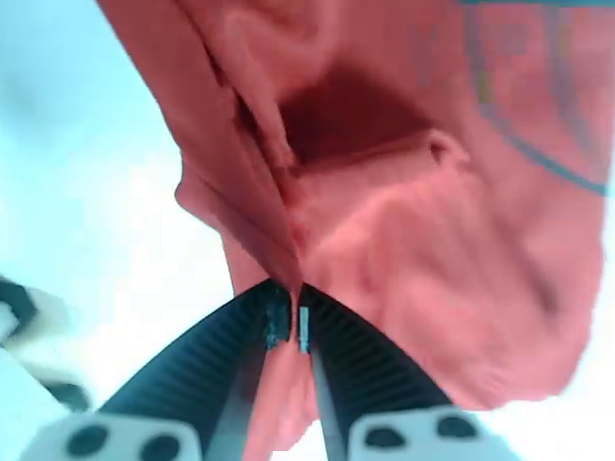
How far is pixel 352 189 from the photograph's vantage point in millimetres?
144

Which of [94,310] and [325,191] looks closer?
[325,191]

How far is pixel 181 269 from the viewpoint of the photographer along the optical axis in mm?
177

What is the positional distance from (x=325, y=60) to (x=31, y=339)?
0.17 meters

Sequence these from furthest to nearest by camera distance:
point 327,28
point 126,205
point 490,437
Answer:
point 126,205 → point 327,28 → point 490,437

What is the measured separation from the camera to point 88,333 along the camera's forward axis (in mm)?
189

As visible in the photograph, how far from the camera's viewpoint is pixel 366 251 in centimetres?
15.9

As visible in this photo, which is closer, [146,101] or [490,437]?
[490,437]

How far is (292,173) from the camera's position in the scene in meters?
0.14

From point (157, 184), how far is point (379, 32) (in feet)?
0.30

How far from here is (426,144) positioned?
0.14 metres

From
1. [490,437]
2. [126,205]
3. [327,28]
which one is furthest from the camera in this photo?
[126,205]

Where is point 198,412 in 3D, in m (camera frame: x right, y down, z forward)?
(-0.020, 0.033, 0.083)

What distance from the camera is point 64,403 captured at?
205 mm

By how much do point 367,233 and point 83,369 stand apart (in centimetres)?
14.0

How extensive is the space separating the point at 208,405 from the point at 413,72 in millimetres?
105

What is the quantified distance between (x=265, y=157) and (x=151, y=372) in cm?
7.2

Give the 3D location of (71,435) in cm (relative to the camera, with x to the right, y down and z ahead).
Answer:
(-3.8, 3.3, 7.3)

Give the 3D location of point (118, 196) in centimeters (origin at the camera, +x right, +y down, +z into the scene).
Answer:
(-6.9, -1.2, 16.2)

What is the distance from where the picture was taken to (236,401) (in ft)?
0.31

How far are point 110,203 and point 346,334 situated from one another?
0.10 meters

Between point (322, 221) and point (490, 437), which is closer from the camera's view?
point (490, 437)

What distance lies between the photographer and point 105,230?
0.17m
